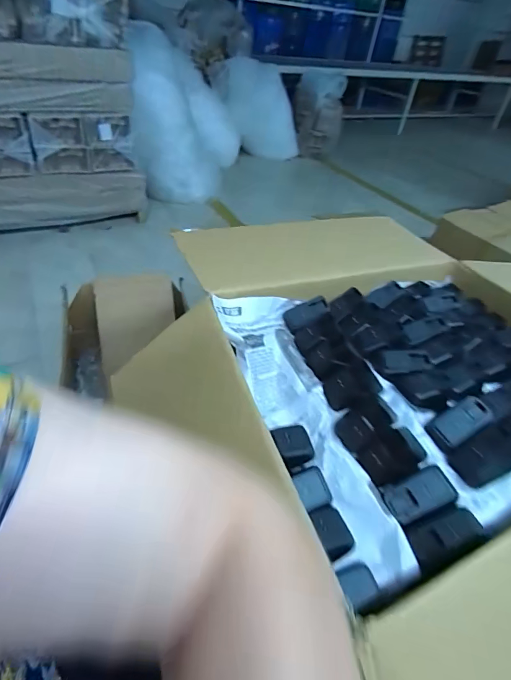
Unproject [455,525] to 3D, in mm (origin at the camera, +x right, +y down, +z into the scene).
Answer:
(188, 168, 393)

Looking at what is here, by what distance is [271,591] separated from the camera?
0.165 metres

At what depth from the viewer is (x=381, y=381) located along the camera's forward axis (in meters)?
0.504

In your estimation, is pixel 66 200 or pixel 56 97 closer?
pixel 56 97

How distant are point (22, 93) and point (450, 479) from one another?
1.988 m

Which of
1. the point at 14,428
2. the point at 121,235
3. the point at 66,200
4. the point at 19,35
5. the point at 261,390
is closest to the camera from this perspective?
the point at 14,428

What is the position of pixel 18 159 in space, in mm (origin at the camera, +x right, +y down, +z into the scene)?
(-1082, -835, 1584)

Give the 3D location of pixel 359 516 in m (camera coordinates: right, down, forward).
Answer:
(0.103, 0.169, 0.411)

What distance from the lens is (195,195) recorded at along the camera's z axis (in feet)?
8.409

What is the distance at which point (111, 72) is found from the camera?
1.542 meters

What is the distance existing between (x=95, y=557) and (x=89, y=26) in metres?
1.953

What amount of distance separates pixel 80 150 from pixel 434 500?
1981mm

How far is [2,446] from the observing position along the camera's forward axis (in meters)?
0.144

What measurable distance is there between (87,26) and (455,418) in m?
1.897

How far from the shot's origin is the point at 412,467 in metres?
0.430

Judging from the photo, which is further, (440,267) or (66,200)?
(66,200)

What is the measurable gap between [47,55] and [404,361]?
1848mm

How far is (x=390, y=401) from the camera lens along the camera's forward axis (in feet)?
1.593

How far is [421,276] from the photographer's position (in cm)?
68.0

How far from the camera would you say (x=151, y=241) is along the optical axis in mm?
2120

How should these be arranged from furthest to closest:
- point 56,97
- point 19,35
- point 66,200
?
point 66,200, point 56,97, point 19,35

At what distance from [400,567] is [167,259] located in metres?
1.944
